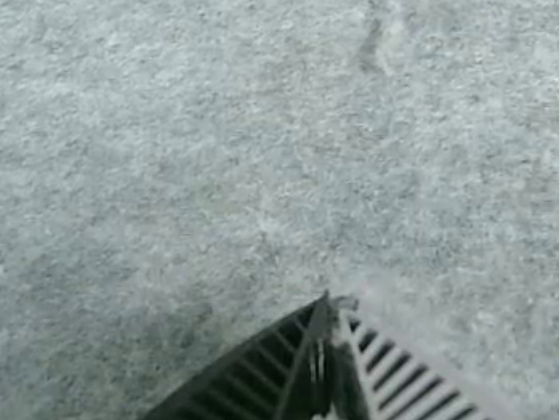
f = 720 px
point (418, 15) distance from lens:
28.7 cm.
point (306, 222) ↔ point (28, 165) distance:
10.9 cm.
point (28, 165)/point (168, 321) farther from lens:
Point (28, 165).
point (306, 222) z distance from camera:
23.6 cm.
